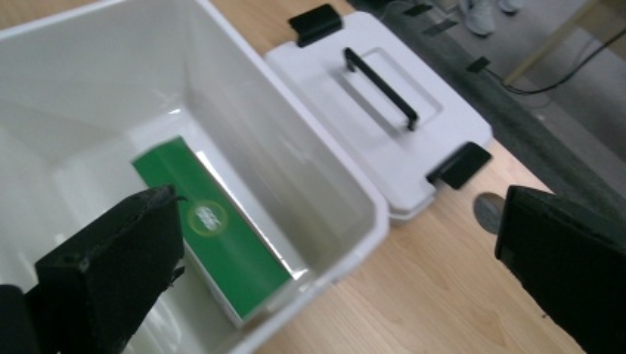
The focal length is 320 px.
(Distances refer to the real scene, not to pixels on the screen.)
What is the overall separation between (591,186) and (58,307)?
151.3cm

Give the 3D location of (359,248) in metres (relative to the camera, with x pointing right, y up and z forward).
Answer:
(0.025, -0.037, 0.168)

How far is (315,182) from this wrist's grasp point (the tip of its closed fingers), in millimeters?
115

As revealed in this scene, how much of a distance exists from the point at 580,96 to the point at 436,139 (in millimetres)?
1447

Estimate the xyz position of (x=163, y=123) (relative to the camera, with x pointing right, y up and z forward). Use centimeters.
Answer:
(-14.6, 5.4, 31.5)

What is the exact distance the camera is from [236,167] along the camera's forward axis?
0.311 m

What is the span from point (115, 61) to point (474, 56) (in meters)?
1.439

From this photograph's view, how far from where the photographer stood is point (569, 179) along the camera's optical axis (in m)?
1.139

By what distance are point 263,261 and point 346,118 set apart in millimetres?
215

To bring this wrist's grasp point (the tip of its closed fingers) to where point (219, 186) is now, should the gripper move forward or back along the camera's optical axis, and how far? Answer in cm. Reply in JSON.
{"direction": "forward", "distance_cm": 4.2}

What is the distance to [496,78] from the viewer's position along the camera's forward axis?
1300 millimetres

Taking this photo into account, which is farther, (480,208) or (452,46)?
(452,46)

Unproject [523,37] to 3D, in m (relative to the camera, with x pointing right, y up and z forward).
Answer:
(0.960, 0.637, 1.440)

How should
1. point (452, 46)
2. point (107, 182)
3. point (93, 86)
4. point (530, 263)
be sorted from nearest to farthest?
1. point (530, 263)
2. point (93, 86)
3. point (107, 182)
4. point (452, 46)

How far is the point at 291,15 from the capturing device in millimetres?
417

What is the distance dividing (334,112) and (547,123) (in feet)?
4.227

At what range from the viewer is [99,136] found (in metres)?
0.290

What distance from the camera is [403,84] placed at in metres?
0.364

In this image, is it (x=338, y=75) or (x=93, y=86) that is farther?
(x=338, y=75)

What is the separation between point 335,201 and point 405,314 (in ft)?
0.455

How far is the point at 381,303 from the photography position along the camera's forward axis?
0.925ft

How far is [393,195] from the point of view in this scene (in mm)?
298

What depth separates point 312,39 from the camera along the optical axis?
14.19 inches

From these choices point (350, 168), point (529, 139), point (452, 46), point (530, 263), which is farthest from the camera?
point (452, 46)

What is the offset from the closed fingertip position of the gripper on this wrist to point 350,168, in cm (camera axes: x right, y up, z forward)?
(1.4, 1.3, 7.4)

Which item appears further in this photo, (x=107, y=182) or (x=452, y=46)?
(x=452, y=46)

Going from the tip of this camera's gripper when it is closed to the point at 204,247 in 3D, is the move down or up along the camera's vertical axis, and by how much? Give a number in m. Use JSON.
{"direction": "down", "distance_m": 0.022}
